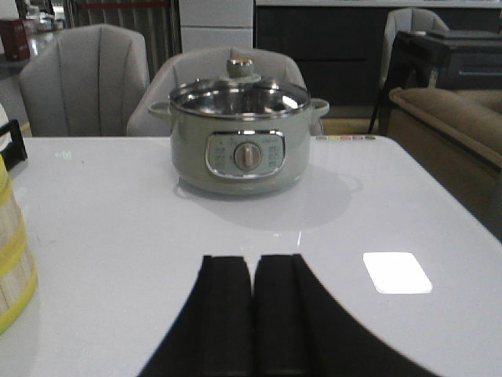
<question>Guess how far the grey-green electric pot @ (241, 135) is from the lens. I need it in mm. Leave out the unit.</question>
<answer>558</answer>
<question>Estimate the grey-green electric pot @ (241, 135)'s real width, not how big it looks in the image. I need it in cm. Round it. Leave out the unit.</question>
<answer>25</answer>
